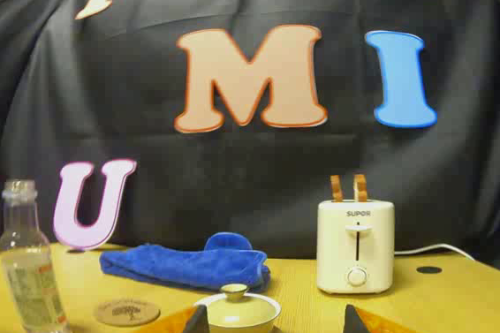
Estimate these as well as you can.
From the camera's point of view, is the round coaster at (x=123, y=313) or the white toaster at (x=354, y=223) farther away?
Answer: the white toaster
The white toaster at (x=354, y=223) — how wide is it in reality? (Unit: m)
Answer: about 0.126 metres
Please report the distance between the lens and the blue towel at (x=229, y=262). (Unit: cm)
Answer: about 49.4 centimetres
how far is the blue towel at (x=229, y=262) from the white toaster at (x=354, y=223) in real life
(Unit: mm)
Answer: about 238 millimetres
